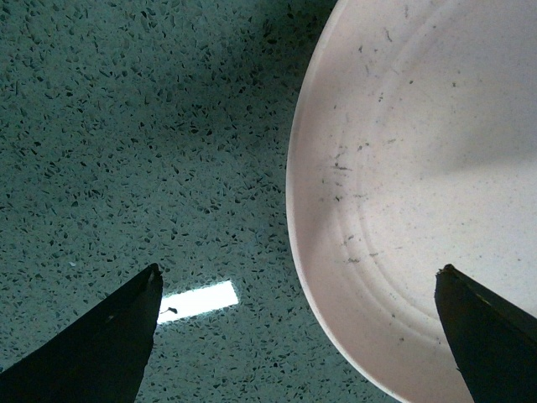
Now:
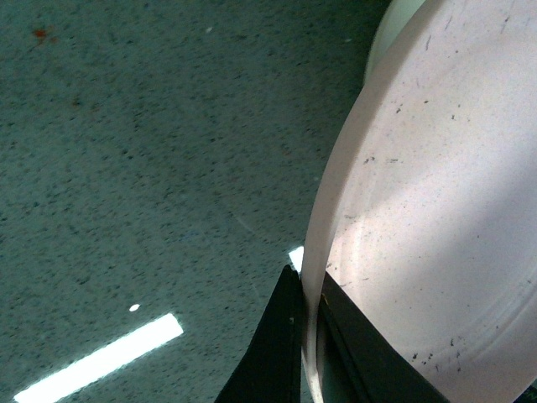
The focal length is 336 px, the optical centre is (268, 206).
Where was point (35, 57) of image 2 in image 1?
out of view
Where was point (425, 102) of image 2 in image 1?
moved
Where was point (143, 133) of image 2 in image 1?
out of view
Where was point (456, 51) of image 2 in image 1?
moved
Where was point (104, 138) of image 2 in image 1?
out of view
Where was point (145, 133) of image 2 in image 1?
out of view
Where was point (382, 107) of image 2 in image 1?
moved
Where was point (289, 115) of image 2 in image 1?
out of view
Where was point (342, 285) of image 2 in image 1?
moved
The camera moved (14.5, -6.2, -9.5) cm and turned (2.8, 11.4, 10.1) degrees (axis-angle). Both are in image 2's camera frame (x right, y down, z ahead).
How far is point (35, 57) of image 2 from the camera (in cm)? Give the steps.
Match in image 1: out of view, so can't triangulate
Depth by eye ≈ 20.4 cm
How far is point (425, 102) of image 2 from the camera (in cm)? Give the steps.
Match in image 1: it moved, so can't triangulate
Depth by eye ≈ 10.0 cm
